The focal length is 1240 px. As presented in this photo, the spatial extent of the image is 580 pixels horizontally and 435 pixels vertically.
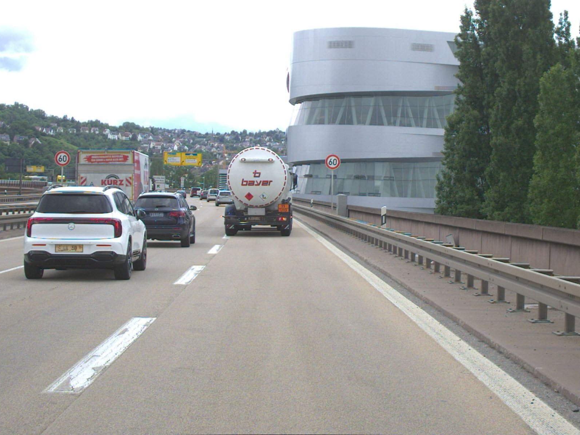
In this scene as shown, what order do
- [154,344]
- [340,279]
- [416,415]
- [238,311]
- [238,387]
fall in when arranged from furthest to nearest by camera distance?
[340,279], [238,311], [154,344], [238,387], [416,415]

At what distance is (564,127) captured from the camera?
60.8 metres

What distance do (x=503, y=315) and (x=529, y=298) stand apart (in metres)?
0.43

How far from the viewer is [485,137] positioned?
79.2 meters

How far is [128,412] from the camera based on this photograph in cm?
873

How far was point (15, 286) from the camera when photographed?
66.8ft

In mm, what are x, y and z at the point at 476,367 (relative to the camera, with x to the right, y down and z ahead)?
(1702, 1352, 11329)

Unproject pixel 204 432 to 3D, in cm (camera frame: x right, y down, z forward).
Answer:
(-56, 139, 810)

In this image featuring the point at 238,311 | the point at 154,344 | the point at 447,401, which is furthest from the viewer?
the point at 238,311

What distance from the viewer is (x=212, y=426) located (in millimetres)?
8345

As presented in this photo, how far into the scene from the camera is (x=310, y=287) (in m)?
20.9

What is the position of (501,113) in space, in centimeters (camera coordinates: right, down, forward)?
(1336, -654, 7870)

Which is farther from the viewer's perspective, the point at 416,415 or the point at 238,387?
the point at 238,387

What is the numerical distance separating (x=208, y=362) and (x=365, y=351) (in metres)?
1.78

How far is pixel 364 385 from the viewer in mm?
10147

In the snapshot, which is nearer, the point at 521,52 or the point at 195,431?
the point at 195,431

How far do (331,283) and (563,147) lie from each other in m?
40.8

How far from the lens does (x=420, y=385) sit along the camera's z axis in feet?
33.5

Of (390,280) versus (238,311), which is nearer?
(238,311)

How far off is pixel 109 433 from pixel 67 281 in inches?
548

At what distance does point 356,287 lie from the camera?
2135cm

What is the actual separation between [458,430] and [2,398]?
11.2 ft

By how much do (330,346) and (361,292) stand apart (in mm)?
7320
